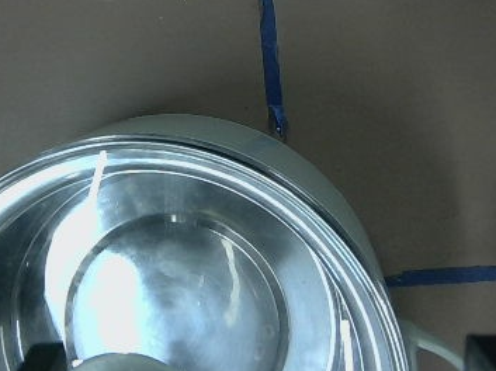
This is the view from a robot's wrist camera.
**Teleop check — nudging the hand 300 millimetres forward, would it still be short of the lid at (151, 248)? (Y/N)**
N

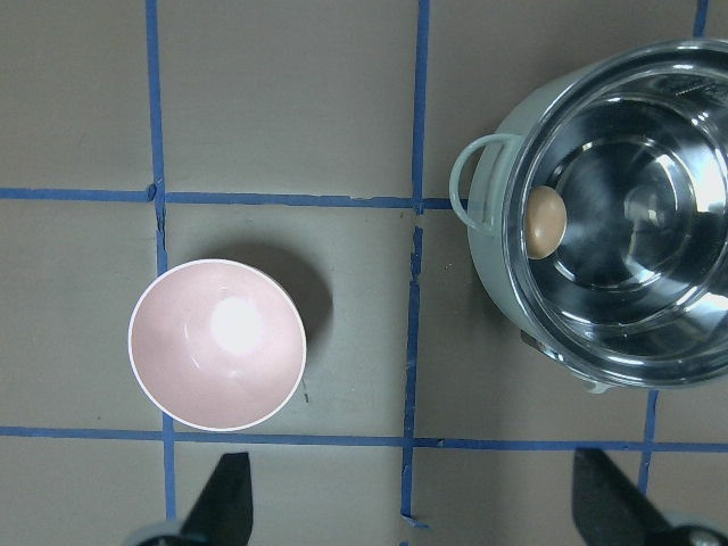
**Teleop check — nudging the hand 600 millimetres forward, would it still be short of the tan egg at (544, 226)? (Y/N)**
N

